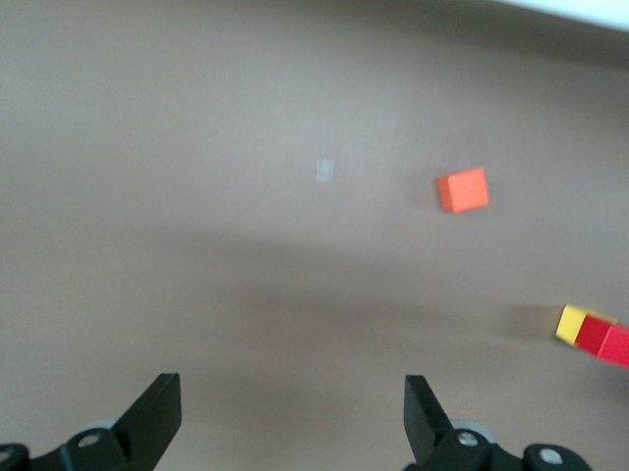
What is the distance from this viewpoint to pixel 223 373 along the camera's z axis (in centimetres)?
60.4

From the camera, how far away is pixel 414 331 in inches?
23.46

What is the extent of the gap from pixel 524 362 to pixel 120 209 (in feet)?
2.203

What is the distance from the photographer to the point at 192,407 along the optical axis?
61.2 centimetres

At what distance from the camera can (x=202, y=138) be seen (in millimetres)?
550

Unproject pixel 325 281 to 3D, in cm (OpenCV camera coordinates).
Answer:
(1.3, 6.3, 58.3)

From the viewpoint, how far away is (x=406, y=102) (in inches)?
21.45

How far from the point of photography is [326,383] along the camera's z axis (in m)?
0.608

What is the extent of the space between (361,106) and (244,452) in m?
0.580

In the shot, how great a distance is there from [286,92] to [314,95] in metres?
0.041

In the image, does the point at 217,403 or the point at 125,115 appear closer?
the point at 125,115

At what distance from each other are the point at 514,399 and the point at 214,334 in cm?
49.5

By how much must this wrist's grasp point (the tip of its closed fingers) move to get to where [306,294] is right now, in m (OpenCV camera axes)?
(-0.007, 0.022, 0.422)

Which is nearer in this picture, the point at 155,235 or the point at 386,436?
the point at 155,235

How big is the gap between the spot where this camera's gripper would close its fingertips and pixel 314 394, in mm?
484

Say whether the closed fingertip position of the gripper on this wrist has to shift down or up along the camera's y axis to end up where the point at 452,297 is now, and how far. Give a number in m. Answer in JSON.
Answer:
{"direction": "down", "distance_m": 0.028}

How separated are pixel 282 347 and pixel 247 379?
0.078m

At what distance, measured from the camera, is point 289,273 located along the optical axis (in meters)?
0.581

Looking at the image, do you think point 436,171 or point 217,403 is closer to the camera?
point 436,171

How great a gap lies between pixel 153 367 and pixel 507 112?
66.4cm

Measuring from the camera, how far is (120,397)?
60.9cm

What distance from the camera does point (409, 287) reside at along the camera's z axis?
0.585 metres

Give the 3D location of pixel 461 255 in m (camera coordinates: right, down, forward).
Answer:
(0.219, 0.024, 0.578)

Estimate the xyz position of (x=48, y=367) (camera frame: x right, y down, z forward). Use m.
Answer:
(-0.428, 0.204, 0.600)

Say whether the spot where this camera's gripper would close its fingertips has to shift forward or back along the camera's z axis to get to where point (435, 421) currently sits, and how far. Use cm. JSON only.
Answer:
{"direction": "back", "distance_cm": 5.0}
